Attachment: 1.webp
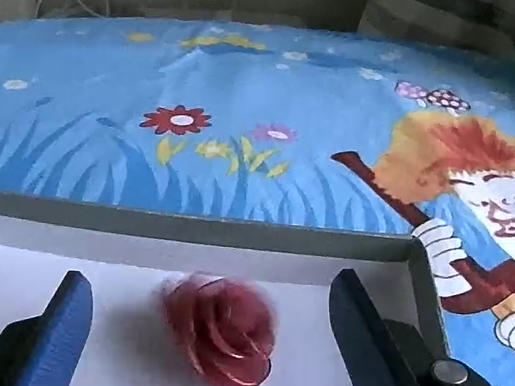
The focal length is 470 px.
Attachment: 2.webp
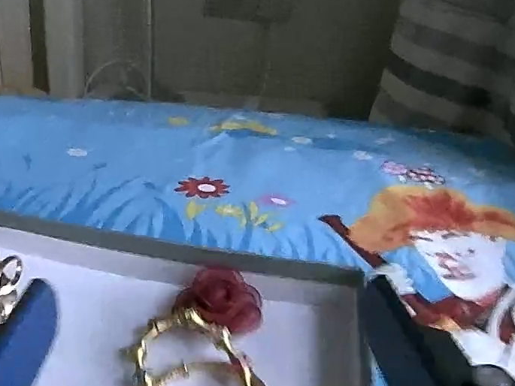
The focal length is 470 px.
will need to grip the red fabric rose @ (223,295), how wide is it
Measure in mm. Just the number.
42
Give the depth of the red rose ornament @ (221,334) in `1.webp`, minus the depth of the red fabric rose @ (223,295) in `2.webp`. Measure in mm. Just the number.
-88
